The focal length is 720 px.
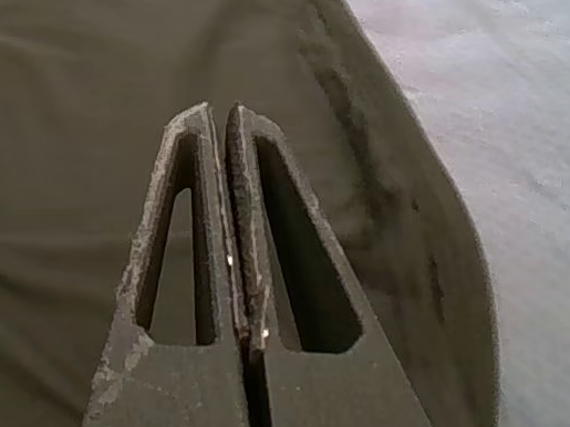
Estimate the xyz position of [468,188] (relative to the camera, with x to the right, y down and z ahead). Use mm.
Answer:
(89, -13, 375)

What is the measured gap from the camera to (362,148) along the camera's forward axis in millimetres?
379

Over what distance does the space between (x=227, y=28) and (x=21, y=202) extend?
18.5cm

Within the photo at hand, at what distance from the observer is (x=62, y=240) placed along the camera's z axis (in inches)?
12.51

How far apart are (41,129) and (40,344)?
12.6 centimetres

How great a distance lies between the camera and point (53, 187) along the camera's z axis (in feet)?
1.107

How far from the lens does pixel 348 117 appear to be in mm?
396

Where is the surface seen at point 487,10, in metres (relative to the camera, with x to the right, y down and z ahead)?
(0.135, -0.139, 0.505)

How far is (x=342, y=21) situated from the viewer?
0.452 metres

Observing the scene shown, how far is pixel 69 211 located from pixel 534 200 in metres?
0.225

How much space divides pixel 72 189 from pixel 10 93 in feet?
0.277

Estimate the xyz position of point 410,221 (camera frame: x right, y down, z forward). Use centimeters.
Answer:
(5.6, 0.3, 34.6)

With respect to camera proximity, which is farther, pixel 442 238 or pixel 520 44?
pixel 520 44

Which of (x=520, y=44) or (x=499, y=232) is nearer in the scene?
(x=499, y=232)

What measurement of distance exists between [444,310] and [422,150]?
0.089 metres

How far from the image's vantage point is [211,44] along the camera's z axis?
0.431 m

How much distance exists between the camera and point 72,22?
1.405 feet

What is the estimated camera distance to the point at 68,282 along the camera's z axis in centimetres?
30.5

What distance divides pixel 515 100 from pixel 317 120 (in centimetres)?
12.0

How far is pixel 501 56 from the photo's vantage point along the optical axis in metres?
0.466
